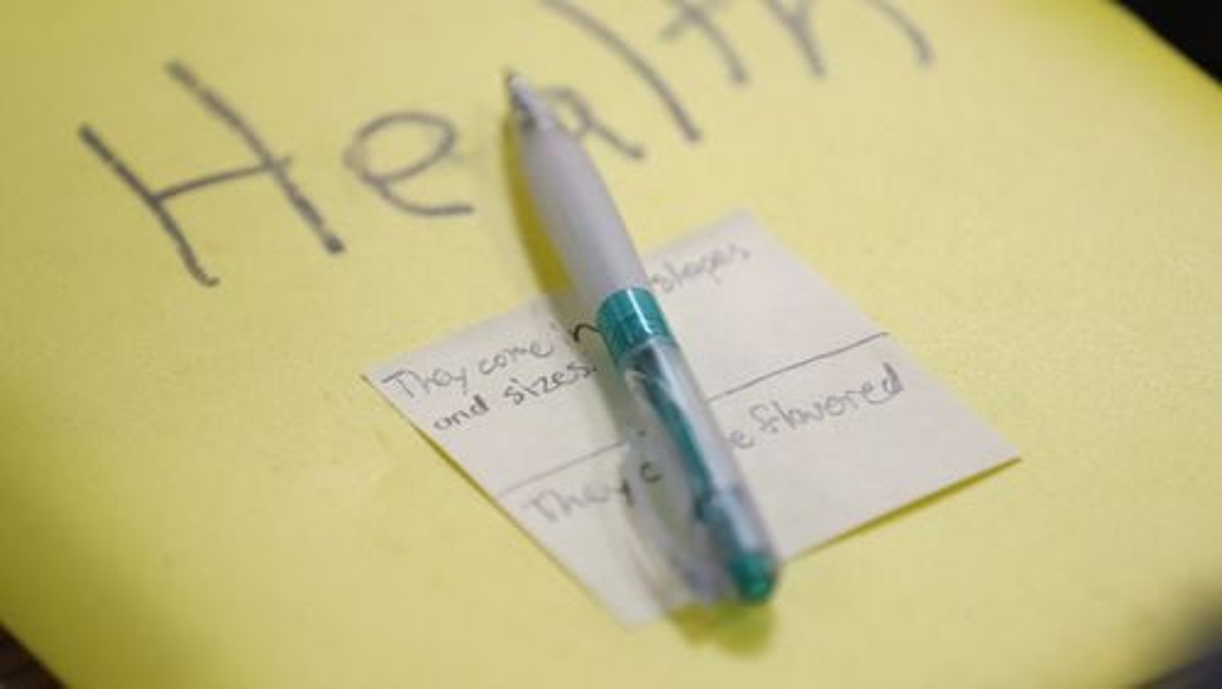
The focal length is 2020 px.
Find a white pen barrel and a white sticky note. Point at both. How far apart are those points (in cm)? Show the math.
White pen barrel: at (580, 216), depth ≈ 41.7 cm
White sticky note: at (758, 392), depth ≈ 40.2 cm
Offset across the image ≈ 5.1 cm
Depth offset = 41.7 - 40.2 = 1.5 cm
Total distance = √(offset across the image² + depth offset²) = √(5.1² + 1.5²) = 5.3 cm
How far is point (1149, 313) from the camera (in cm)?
42.0
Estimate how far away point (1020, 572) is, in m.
0.38
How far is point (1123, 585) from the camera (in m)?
0.37
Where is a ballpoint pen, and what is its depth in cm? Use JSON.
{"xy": [643, 348], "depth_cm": 39.1}
